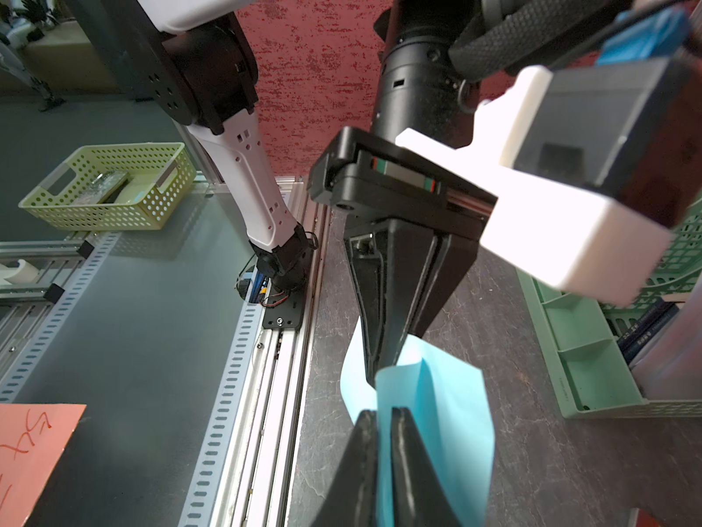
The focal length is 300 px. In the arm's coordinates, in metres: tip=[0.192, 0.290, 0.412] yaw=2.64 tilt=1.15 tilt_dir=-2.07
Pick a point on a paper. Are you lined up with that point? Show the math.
Paper: pixel (447, 411)
Spot straight below the gripper: (382, 426)
Offset right in the picture: about 0.023 m
Offset up in the picture: about 0.006 m
Picture right, in the arm's axes = (cos(yaw), sin(yaw)) = (cos(2.64), sin(2.64)) = (-0.877, 0.481)
Picture up, in the arm's axes = (-sin(yaw), cos(yaw)) = (-0.481, -0.877)
Move = offset right * picture right + offset up * picture up = 0.023 * (-0.877, 0.481) + 0.006 * (-0.481, -0.877) = (-0.023, 0.006) m
Target = tip + move = (0.192, 0.290) + (-0.023, 0.006) = (0.169, 0.296) m
Distance to move = sqrt((-0.023)^2 + 0.006^2) = 0.024 m
Lined up (within 0.02 m)? 0.024 >= 0.02, so no
